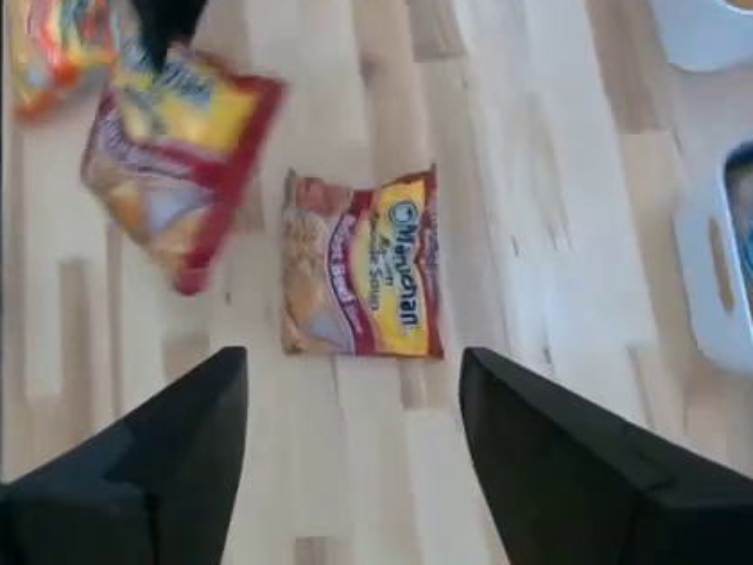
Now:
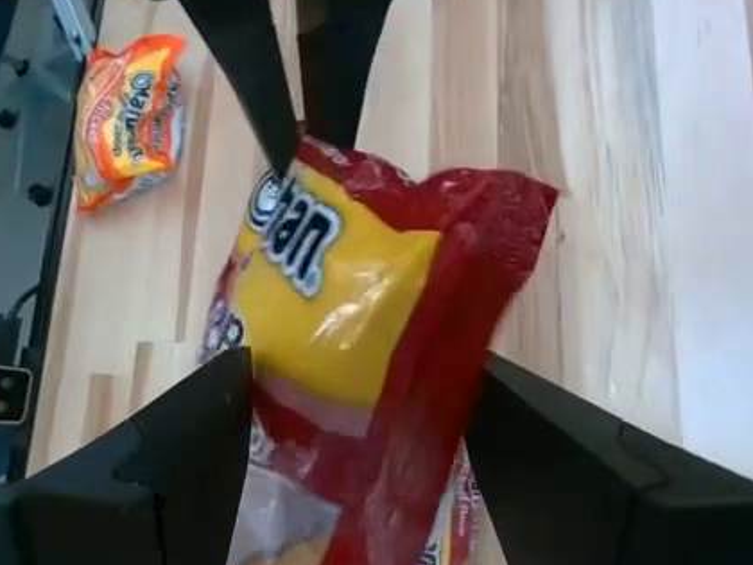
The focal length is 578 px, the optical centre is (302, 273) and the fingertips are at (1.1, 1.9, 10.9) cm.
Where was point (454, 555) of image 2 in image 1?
[429, 314]
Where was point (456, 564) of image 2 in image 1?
[431, 321]
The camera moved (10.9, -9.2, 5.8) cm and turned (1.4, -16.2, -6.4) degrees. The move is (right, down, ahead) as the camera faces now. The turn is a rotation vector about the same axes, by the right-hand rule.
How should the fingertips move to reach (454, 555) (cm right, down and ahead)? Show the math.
In image 1: (429, 314)
Lens distortion: small
With the camera's turn undone = (429, 314) rotated by (-1.4, 16.2, 6.4) degrees = (610, 359)
Parallax in y = 359 - 555 = -196 px
Pixels from centre = 359 - 273 = 86 px
Depth = (focal length × move down - pixels from centre × move ahead) / parallax = (578 × (-9.2) - 86 × 5.8) / (-196) = (-5317.6 - 498.8) / (-196) = -5816.4 / (-196) = 29.7 cm
Right of the camera = (x - centre x) × depth / focal length = (454 - 302) × 29.7 / 578 = 7.8 cm
Down from the camera = (y - centre y) × depth / focal length = (555 - 273) × 29.7 / 578 = 14.5 cm
From the fingertips = (right, down, depth) - fingertips = (7.8, 14.5, 29.7) - (1.1, 1.9, 10.9) = (6.7, 12.6, 18.8) cm
Between the fingers? no
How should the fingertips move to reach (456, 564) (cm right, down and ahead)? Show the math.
In image 1: (431, 321)
Lens distortion: small
With the camera's turn undone = (431, 321) rotated by (-1.4, 16.2, 6.4) degrees = (612, 367)
Parallax in y = 367 - 564 = -197 px
Pixels from centre = 367 - 273 = 94 px
Depth = (focal length × move down - pixels from centre × move ahead) / parallax = (578 × (-9.2) - 94 × 5.8) / (-197) = (-5317.6 - 545.2) / (-197) = -5862.8 / (-197) = 29.8 cm
Right of the camera ≈ 8.0 cm
Down from the camera ≈ 15.2 cm
From the fingertips = (right, down, depth) - fingertips = (8.0, 15.2, 29.8) - (1.1, 1.9, 10.9) = (6.9, 13.3, 18.9) cm
Between the fingers? no
